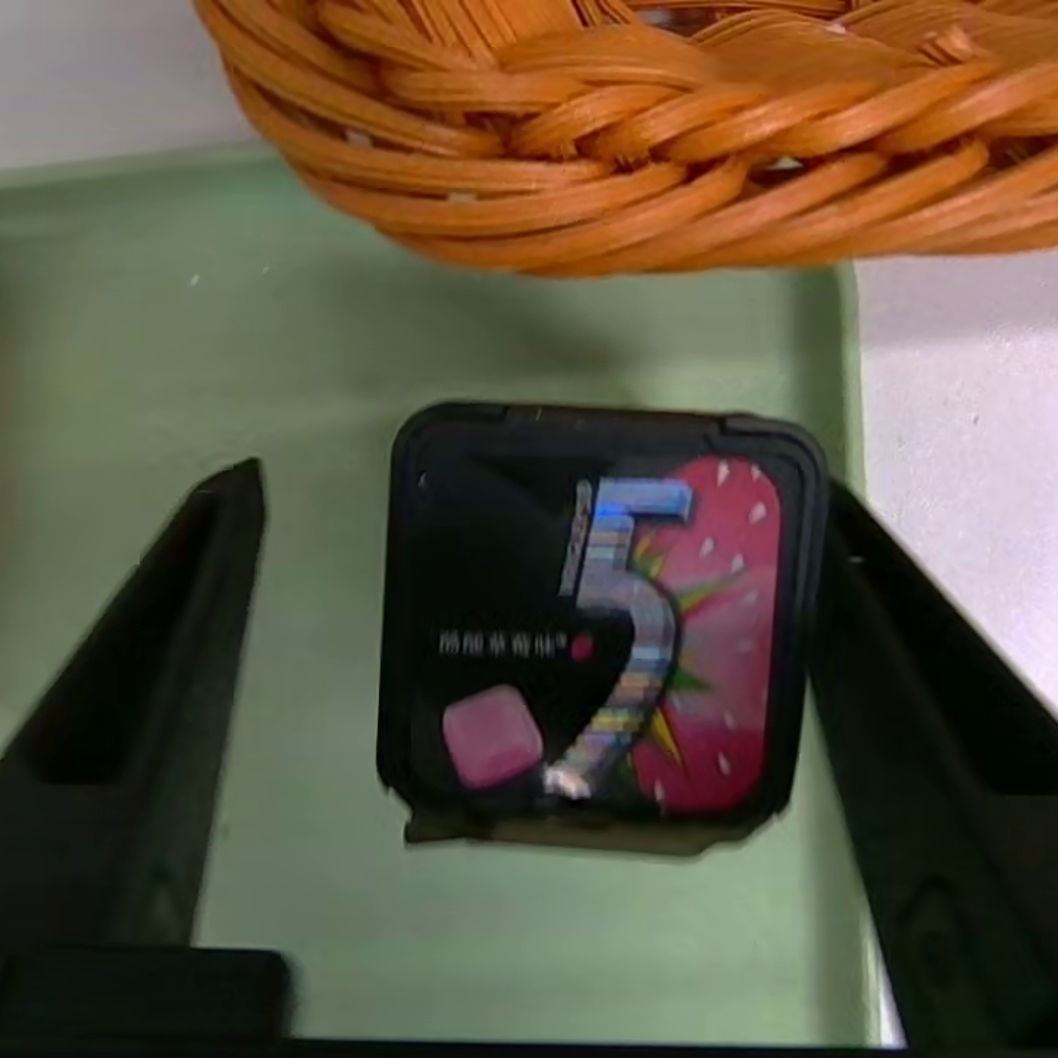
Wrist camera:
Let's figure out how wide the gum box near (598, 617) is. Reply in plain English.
The width of the gum box near (598, 617) is 1.6 inches.

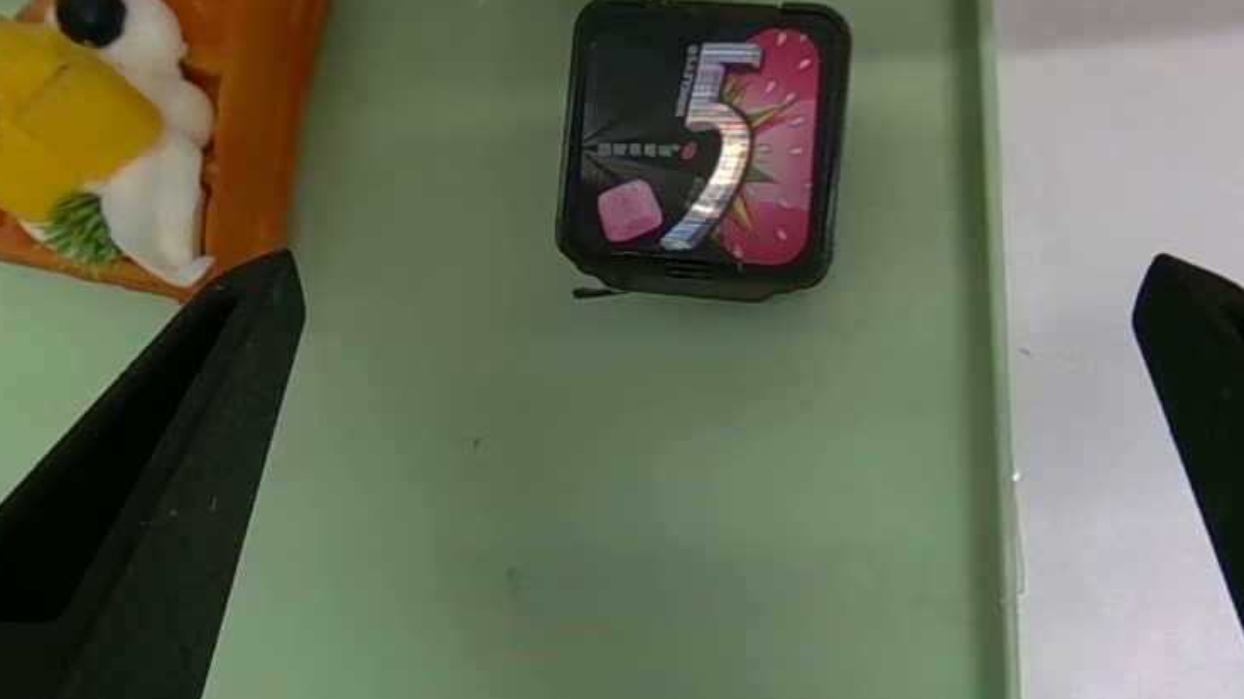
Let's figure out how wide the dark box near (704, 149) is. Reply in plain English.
The width of the dark box near (704, 149) is 1.6 inches.

